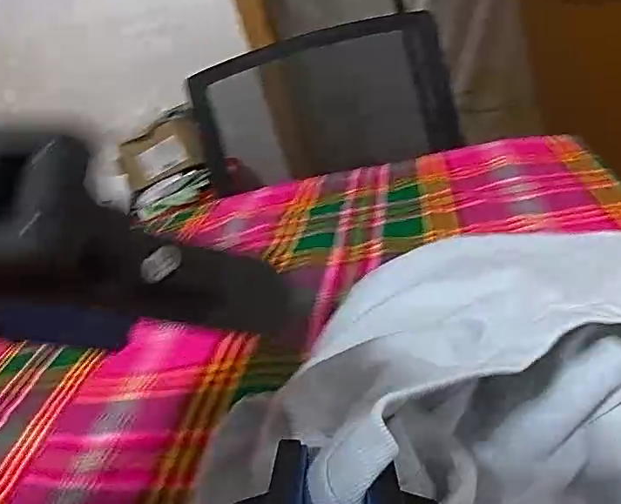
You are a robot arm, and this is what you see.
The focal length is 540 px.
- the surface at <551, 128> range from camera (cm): 156
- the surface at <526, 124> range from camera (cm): 169
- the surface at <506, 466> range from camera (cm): 16
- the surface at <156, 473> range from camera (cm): 25
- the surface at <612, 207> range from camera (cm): 37
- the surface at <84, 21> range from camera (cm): 133
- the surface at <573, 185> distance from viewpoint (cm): 42
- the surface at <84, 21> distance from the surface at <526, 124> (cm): 143
